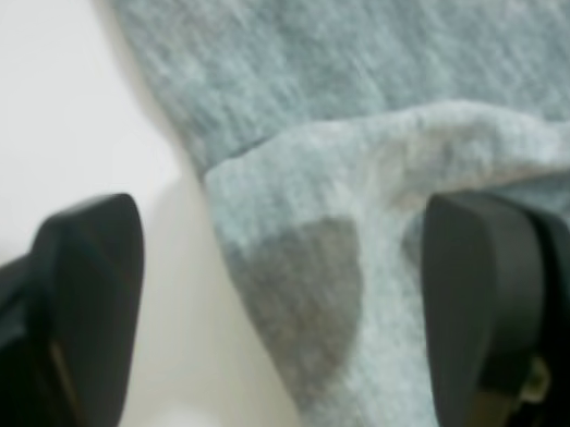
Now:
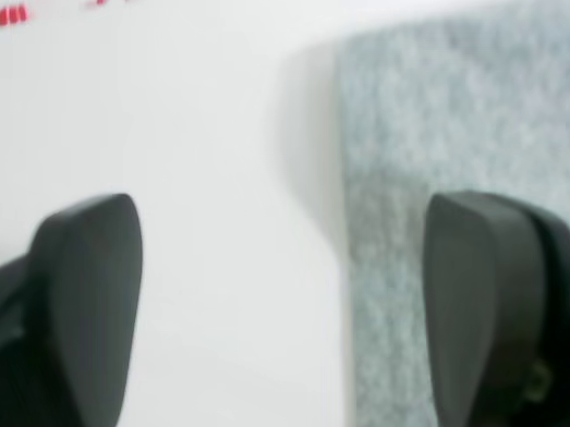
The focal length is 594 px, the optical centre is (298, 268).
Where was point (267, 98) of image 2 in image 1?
out of view
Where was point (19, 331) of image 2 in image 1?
on the gripper
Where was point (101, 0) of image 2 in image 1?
out of view
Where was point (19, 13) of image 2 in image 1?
out of view
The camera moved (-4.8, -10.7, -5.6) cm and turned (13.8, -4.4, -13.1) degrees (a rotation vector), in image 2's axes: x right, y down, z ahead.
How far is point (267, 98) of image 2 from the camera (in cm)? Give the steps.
Match in image 1: out of view, so can't triangulate
Estimated depth ≈ 20.8 cm
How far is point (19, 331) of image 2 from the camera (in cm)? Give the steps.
Match in image 1: it moves with the camera, so can't triangulate
Estimated depth ≈ 7.6 cm
